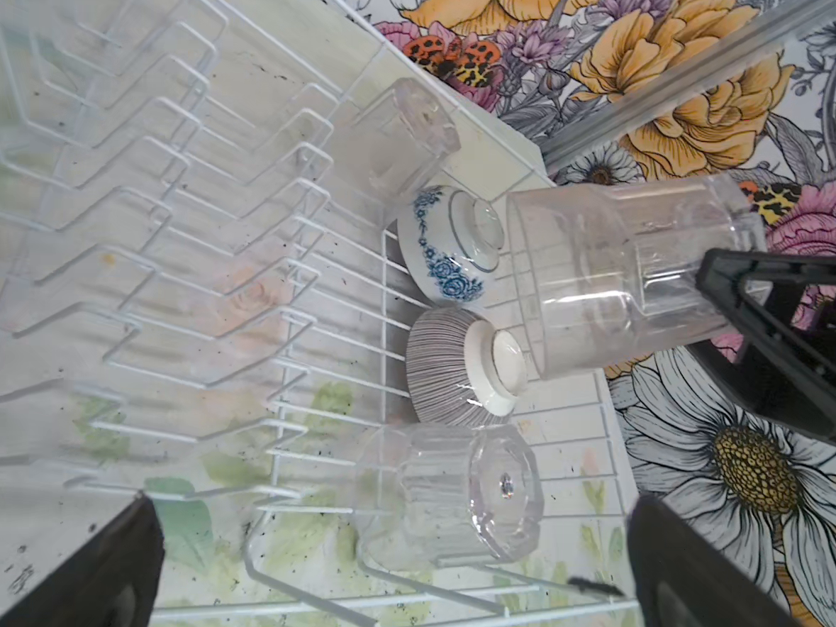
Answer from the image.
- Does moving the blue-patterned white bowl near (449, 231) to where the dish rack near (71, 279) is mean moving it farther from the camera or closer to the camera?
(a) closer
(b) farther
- (a) closer
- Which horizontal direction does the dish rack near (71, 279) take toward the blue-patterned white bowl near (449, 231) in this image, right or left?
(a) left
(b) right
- (b) right
